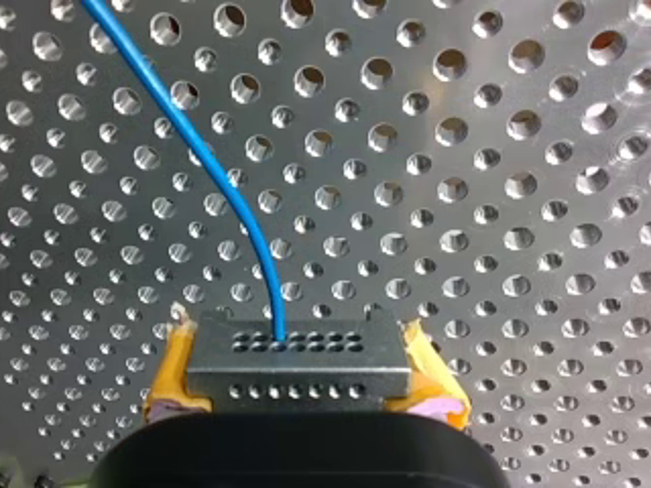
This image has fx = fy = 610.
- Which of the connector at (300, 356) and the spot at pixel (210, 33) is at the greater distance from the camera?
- The spot at pixel (210, 33).
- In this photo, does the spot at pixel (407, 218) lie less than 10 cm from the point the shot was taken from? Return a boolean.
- False
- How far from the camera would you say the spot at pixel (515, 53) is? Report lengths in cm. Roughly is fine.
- About 17 cm.
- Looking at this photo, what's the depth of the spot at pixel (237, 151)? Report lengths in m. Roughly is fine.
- About 0.20 m.
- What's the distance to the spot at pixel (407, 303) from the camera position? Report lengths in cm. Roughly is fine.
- About 23 cm.
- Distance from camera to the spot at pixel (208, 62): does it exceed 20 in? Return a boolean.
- False
